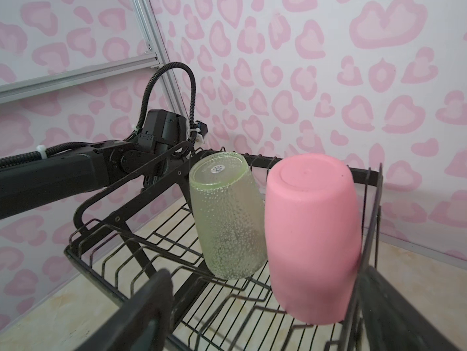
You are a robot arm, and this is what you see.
- Listing them right to left as the camera sees them, which should I name first, the frosted cup at (226, 199) or the smooth opaque pink cup at (311, 213)?
- the smooth opaque pink cup
- With x counting up from the image's left edge, would assigning the frosted cup at (226, 199)'s x to the smooth opaque pink cup at (311, 213) by mistake give an x that is too large or too small?
- too small
